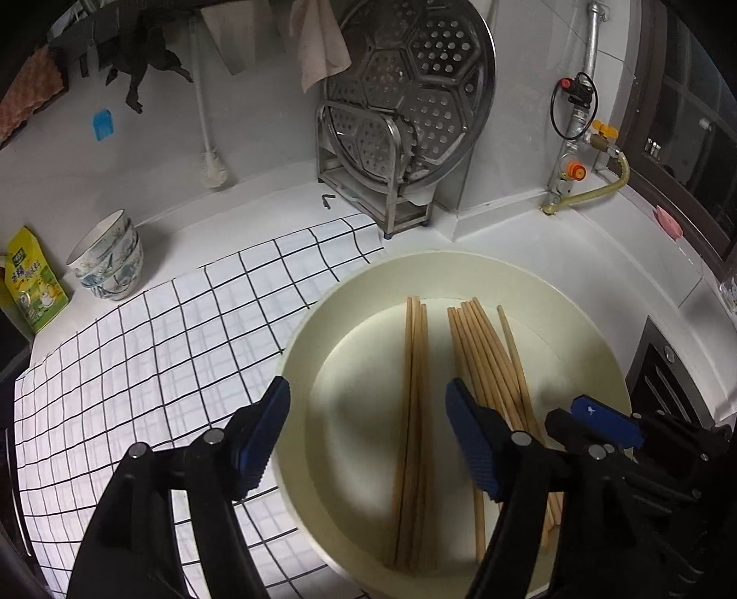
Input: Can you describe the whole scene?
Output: Black gripper fingers reach over a white counter, where a large round cream basin holds thin wooden sticks that look like chopsticks. A checked cloth lies beside it, with a stack of patterned bowls and a yellow-green packet further left. A perforated metal disc stands in a rack against the wall, and pipes with a valve run beside a dark window on the right.
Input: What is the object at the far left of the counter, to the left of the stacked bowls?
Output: It is a yellow and green plastic packet with printing on it.
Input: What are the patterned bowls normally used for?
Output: They are normally used for holding and serving food such as rice or soup.
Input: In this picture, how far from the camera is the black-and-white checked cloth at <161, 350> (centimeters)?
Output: 25.5cm
